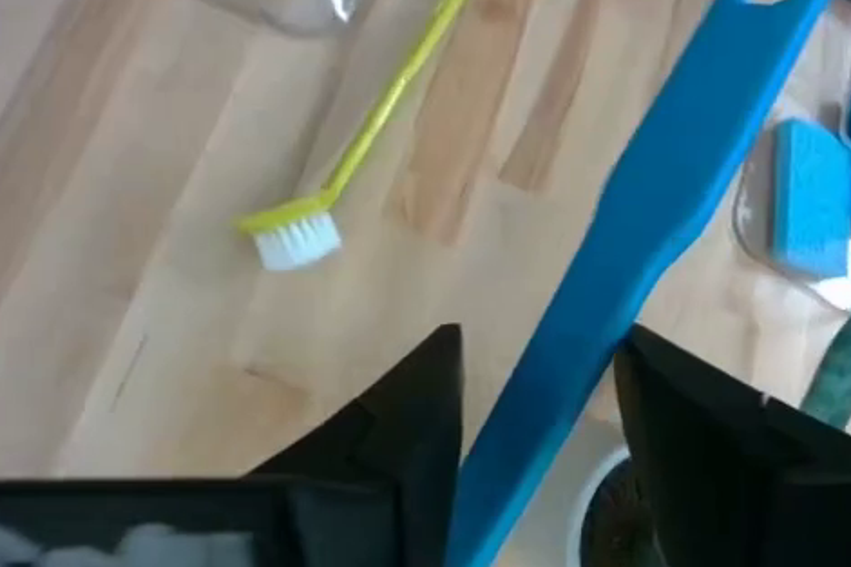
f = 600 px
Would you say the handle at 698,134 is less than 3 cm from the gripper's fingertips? no
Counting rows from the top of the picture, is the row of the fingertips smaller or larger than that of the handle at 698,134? larger
